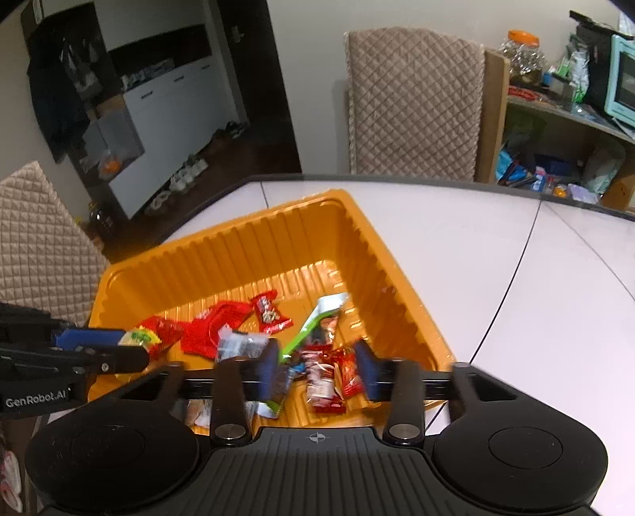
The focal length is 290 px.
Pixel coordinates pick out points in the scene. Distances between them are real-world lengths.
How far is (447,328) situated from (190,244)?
252 mm

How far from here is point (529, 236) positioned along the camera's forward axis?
0.983 ft

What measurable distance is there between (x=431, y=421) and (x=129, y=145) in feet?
7.602

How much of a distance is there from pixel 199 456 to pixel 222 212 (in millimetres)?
403

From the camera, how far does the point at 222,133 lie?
8.154 feet

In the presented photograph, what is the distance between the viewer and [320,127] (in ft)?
3.921

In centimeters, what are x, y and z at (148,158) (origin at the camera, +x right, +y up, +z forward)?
(-125.0, 86.8, 183.0)

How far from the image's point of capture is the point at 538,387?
0.186 meters

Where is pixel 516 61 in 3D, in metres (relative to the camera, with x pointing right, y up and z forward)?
(0.618, 0.660, 0.577)

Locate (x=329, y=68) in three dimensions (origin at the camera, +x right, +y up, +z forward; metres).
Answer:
(0.048, 0.811, 0.961)

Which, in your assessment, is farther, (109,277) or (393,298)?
(109,277)

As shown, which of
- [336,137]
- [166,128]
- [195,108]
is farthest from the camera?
[195,108]

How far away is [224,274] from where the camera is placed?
0.293 m

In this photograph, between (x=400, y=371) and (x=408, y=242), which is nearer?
(x=400, y=371)

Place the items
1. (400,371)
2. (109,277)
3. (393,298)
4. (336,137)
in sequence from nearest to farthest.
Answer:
(400,371) → (393,298) → (109,277) → (336,137)

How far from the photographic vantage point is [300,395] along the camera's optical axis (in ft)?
0.704

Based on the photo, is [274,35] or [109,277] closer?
[109,277]

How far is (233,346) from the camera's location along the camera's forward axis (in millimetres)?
230

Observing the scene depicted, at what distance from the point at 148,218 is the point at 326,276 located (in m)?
2.063

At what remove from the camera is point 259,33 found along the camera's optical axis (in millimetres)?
2022

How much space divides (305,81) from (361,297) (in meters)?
1.128

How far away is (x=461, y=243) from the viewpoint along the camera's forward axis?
12.03 inches

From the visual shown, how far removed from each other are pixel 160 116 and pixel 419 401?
8.127 ft
